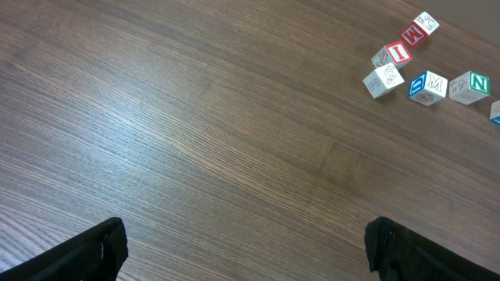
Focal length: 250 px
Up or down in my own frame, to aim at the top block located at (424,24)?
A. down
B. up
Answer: B. up
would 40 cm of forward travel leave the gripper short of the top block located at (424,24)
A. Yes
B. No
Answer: B. No
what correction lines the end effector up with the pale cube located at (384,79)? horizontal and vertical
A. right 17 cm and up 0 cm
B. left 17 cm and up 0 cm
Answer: A. right 17 cm and up 0 cm
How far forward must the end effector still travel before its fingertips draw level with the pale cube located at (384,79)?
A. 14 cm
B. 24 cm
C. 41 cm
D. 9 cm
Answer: B. 24 cm
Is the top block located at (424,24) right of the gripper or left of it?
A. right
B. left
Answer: A. right
